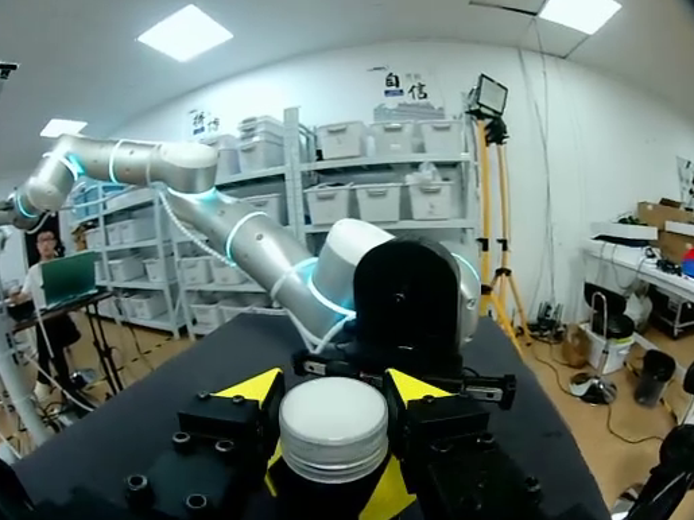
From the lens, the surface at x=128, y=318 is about 2.39 m away.
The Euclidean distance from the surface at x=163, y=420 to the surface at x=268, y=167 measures 1.81 m.
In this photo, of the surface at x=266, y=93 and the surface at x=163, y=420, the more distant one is the surface at x=266, y=93.
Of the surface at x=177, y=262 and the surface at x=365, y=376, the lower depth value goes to the surface at x=365, y=376.
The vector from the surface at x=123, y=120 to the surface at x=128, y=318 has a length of 2.60 m.
